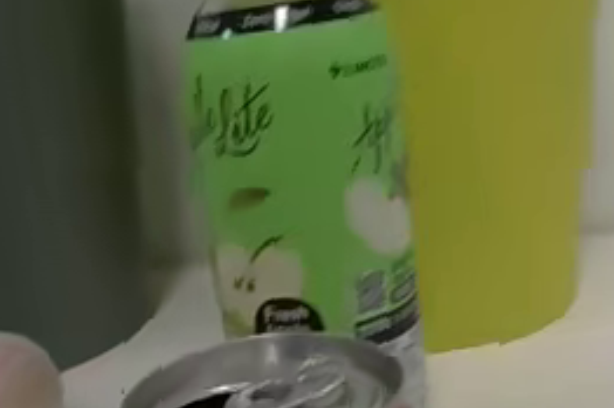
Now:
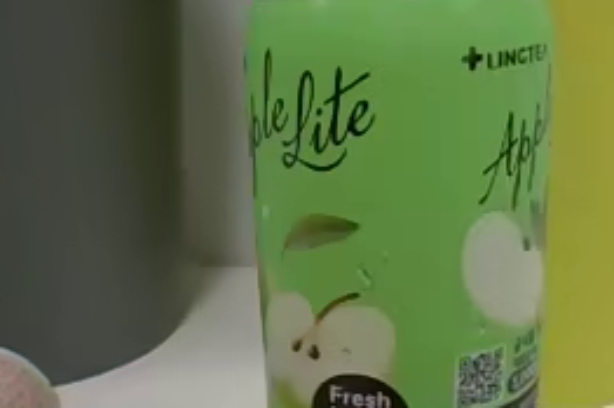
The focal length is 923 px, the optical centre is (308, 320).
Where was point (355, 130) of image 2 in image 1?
[261, 125]
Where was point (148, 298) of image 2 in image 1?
[121, 294]
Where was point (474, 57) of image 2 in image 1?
[336, 69]
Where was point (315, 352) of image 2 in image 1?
[251, 286]
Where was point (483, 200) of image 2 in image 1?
[355, 166]
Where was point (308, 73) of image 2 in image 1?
[226, 90]
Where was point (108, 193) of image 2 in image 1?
[81, 206]
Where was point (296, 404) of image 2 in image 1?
[243, 326]
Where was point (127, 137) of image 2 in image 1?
[93, 158]
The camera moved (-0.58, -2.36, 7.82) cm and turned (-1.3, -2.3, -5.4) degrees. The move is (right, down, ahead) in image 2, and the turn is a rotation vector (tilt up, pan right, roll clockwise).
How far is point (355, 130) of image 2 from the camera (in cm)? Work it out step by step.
Match in image 1: (261, 125)
Lens distortion: small
Without the rotation = (261, 125) rotated by (1.3, 2.3, 5.4) degrees = (318, 101)
Disparity in x = 318 - 355 = -37 px
Pixels from centre = 318 - 308 = 10 px
Depth = (focal length * move right - pixels from centre * move ahead) / disparity = (923 * (-0.58) - 10 * 7.82) / (-37) = (-535.34 - 78.2) / (-37) = -613.54 / (-37) = 16.6 cm
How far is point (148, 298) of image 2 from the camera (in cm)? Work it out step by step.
Match in image 1: (121, 294)
Lens distortion: small
Without the rotation = (121, 294) rotated by (1.3, 2.3, 5.4) degrees = (163, 258)
Disparity in y = 258 - 298 = -40 px
Pixels from centre = 258 - 320 = -62 px
Depth = (focal length * move down - pixels from centre * move ahead) / disparity = (923 * (-2.36) - (-62) * 7.82) / (-40) = (-2178.28 - (-484.84)) / (-40) = -1693.44 / (-40) = 42.3 cm
